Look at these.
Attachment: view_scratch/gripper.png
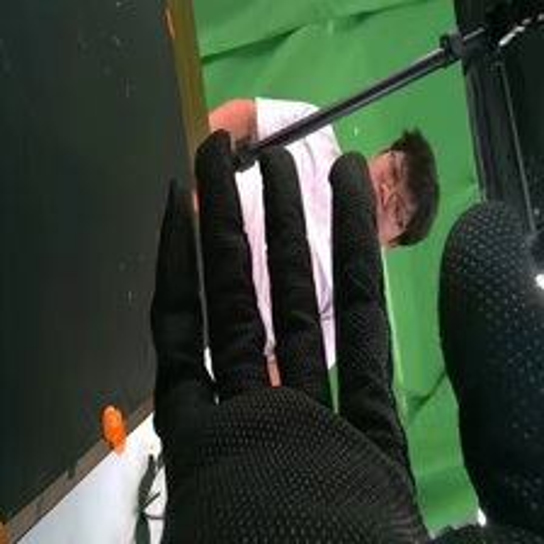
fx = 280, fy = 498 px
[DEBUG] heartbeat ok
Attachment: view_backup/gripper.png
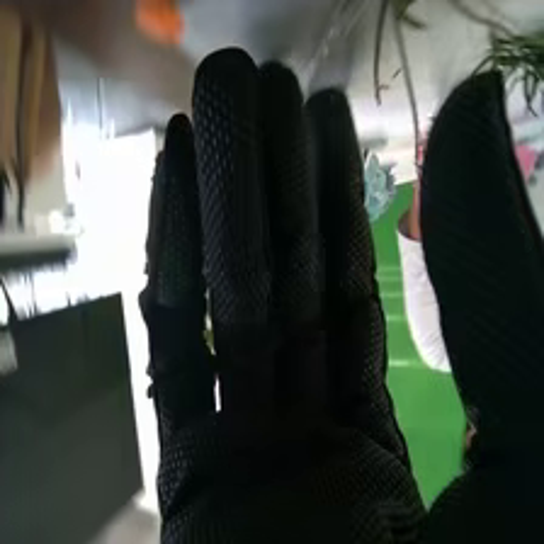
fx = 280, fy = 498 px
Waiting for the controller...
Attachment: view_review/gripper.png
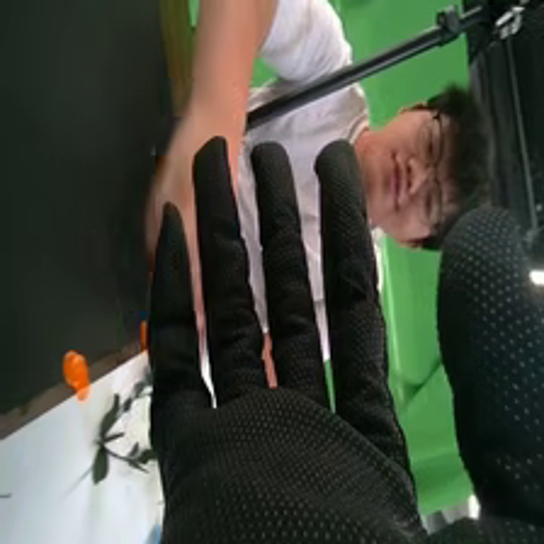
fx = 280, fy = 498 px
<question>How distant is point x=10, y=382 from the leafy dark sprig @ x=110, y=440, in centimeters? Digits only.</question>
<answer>7.5</answer>
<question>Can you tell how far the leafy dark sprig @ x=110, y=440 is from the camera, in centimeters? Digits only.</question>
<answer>20.6</answer>
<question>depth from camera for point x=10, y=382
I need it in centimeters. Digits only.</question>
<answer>14.5</answer>
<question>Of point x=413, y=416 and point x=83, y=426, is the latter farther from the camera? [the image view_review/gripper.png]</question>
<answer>nope</answer>
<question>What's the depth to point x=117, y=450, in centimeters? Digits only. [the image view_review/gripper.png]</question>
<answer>21.3</answer>
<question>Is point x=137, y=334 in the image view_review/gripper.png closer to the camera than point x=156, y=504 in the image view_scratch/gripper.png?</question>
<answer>nope</answer>
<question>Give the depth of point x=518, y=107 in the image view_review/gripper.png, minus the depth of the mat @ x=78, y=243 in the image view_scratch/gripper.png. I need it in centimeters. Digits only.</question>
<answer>219.4</answer>
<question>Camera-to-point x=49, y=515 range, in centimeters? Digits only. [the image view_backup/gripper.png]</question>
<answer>64.3</answer>
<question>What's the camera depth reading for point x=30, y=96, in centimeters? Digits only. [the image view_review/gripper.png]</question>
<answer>17.7</answer>
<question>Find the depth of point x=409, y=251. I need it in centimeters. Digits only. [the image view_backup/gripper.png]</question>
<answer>77.0</answer>
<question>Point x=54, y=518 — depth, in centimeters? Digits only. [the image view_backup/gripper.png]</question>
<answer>65.1</answer>
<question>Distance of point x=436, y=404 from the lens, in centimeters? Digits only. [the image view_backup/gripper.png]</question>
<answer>135.8</answer>
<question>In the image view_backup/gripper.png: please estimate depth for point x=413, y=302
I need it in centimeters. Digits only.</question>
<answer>80.2</answer>
